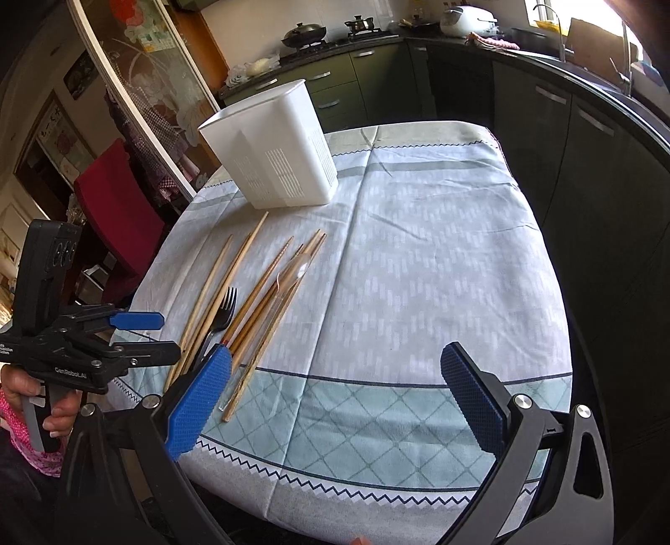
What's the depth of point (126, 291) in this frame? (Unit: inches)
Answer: 36.3in.
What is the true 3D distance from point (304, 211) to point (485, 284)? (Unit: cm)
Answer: 23.9cm.
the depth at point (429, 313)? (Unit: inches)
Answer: 8.2in.
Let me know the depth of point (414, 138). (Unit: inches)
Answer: 14.6in.
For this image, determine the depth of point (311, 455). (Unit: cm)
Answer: 16.9cm.
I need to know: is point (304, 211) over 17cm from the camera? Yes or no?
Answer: Yes.
